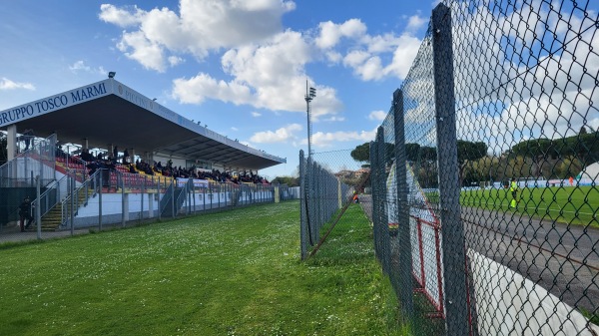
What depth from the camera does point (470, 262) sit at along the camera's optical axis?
3.39 meters

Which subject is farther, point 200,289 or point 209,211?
point 209,211

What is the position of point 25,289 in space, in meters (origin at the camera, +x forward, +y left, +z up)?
(7.24, 4.63, -2.06)

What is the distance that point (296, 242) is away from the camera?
1216cm

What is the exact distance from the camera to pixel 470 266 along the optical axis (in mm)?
3424

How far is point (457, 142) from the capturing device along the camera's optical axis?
2.46 m

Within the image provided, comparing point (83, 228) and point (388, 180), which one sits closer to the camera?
point (388, 180)

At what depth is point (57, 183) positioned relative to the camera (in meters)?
20.0

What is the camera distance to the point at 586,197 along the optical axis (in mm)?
1312

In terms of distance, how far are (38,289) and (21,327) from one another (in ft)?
7.41

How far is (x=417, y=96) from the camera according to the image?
11.3 ft

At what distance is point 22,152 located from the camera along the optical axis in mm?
22109

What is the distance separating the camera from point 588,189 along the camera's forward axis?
1432 millimetres

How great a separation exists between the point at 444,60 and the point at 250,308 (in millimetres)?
4430

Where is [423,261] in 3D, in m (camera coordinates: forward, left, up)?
(5.55, -1.61, -1.22)

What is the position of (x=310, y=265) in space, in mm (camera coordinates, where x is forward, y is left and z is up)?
(8508, -228, -1944)

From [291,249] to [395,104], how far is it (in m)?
6.98

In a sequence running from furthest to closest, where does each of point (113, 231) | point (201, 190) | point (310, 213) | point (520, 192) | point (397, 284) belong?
point (201, 190), point (113, 231), point (310, 213), point (397, 284), point (520, 192)

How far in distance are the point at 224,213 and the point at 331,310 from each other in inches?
1036

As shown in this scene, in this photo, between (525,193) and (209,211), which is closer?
(525,193)

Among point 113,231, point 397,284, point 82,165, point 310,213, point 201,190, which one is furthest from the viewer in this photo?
point 201,190

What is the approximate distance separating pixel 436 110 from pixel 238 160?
61.5 meters

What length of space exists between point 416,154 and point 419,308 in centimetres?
192
